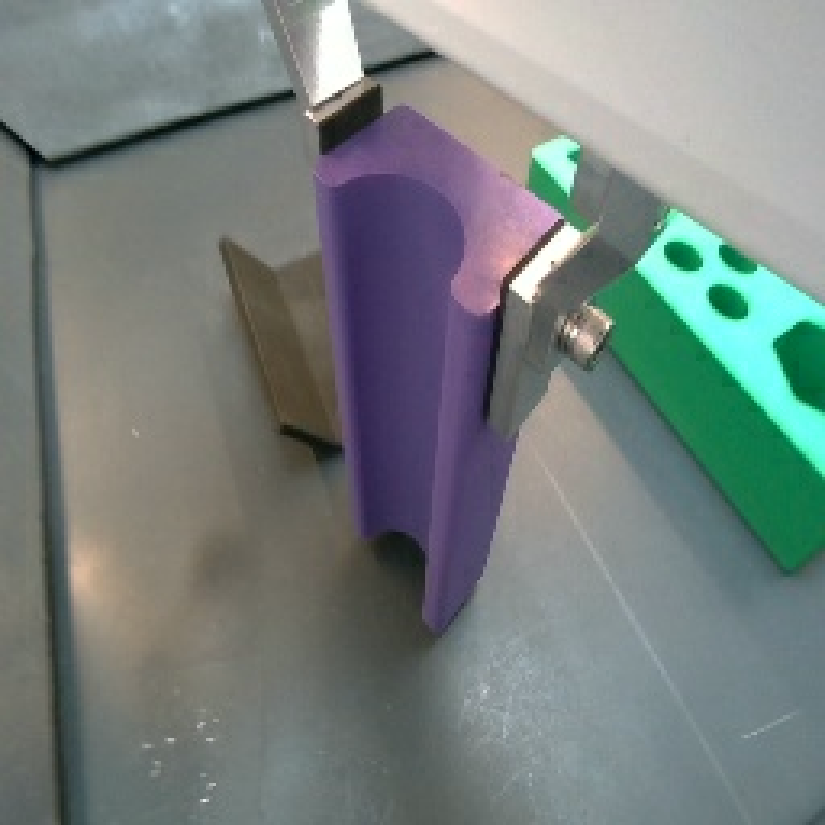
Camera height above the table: 23.7 cm
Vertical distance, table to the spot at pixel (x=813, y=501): 3.7 cm
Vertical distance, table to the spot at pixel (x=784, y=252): 19.7 cm
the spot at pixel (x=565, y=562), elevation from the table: 0.0 cm
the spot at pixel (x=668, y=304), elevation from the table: 4.8 cm
